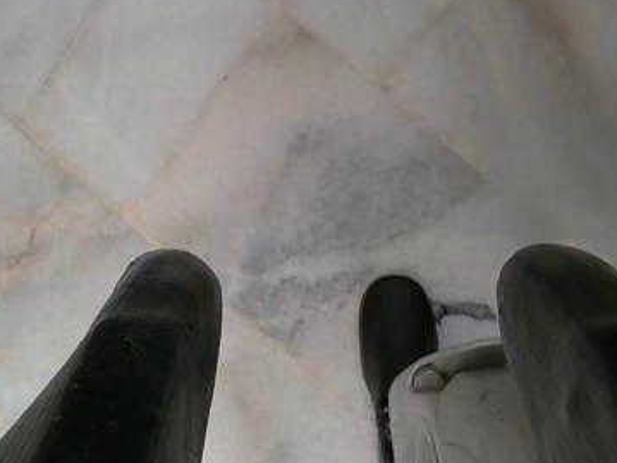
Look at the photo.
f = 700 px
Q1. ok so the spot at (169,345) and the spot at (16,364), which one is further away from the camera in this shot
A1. The spot at (16,364)

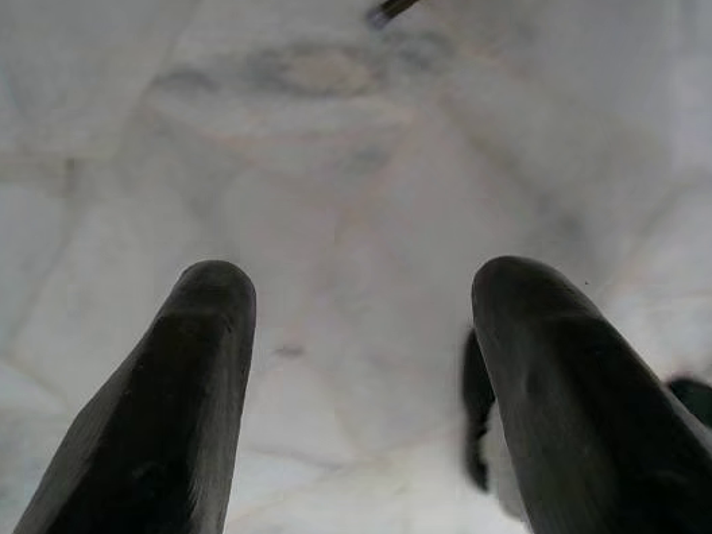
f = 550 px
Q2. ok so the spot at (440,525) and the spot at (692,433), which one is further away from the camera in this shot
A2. The spot at (440,525)

